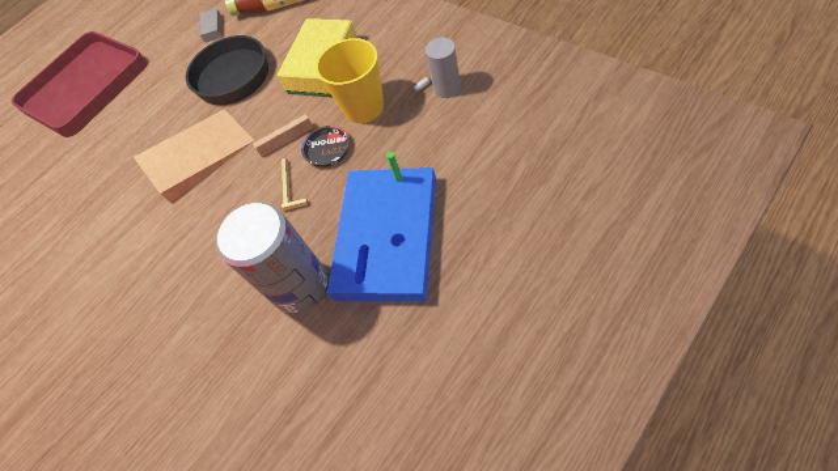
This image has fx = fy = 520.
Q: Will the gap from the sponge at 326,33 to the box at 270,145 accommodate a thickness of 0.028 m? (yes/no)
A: Yes
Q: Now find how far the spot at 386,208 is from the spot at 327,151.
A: Roughly 0.137 m
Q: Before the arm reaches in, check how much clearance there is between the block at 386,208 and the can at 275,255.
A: Roughly 0.008 m
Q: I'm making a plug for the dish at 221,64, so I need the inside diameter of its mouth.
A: Roughly 0.112 m
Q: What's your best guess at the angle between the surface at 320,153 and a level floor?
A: Roughly 1 deg
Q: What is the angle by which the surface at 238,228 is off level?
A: Roughly 0 deg
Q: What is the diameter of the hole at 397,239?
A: Roughly 0.016 m
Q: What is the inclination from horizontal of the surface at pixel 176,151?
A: Roughly 10 deg
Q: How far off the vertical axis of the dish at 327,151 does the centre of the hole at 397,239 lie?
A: Roughly 0.180 m
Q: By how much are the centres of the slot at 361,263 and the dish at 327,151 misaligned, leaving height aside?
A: Roughly 0.186 m
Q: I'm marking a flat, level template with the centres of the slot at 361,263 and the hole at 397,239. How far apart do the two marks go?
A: Roughly 0.045 m
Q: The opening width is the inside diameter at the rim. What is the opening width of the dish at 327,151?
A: Roughly 0.056 m
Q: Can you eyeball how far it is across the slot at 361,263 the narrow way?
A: Roughly 0.011 m
